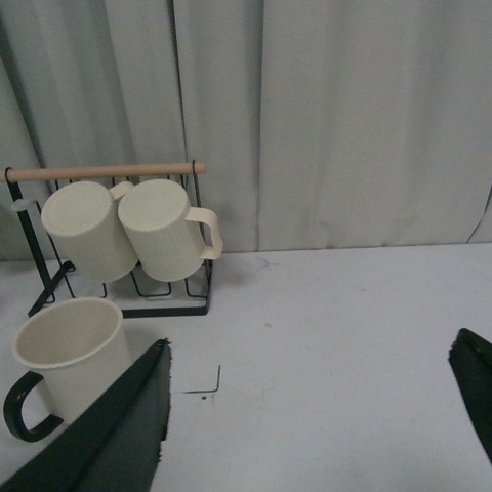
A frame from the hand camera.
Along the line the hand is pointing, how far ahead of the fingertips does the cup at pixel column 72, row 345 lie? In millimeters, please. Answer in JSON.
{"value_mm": 237}
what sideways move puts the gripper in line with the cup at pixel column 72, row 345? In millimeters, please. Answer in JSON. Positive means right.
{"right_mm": -204}
